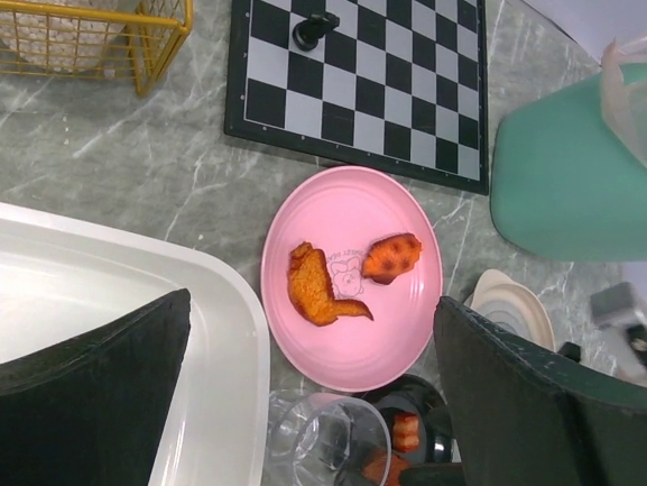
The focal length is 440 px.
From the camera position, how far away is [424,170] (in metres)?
0.453

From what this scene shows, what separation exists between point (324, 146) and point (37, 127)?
0.704ft

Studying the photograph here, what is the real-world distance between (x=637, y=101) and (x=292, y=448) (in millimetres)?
428

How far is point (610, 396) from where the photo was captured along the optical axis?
65mm

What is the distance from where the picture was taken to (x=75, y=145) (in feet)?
0.992

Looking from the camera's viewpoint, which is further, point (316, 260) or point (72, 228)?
point (316, 260)

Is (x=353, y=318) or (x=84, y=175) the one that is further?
(x=353, y=318)

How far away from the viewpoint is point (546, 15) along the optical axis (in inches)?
25.62

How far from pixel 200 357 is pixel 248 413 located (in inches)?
2.59

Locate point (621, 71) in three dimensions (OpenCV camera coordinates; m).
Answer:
(0.278, -0.160, 0.404)

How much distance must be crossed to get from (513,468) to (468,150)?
453mm

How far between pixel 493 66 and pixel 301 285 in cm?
41.1

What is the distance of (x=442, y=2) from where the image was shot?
1.616ft

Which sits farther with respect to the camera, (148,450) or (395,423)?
(395,423)

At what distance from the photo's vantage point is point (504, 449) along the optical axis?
0.088 m

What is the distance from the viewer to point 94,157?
0.308m

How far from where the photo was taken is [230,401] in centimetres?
29.5

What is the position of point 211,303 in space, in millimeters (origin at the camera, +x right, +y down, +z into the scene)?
(-78, 42, 304)

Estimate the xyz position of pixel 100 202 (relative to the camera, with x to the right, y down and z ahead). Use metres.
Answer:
(-0.156, -0.028, 0.307)

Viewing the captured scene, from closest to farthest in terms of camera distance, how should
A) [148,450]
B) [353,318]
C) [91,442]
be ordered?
1. [91,442]
2. [148,450]
3. [353,318]

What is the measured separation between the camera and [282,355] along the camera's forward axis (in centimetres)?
37.2

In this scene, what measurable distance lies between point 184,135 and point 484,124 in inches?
13.71

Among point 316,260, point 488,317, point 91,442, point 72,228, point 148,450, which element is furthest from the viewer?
point 488,317
